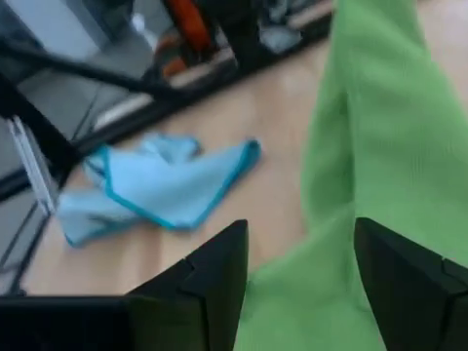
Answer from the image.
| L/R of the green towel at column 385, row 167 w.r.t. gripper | right |
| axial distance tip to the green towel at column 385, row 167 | 0.108 meters |
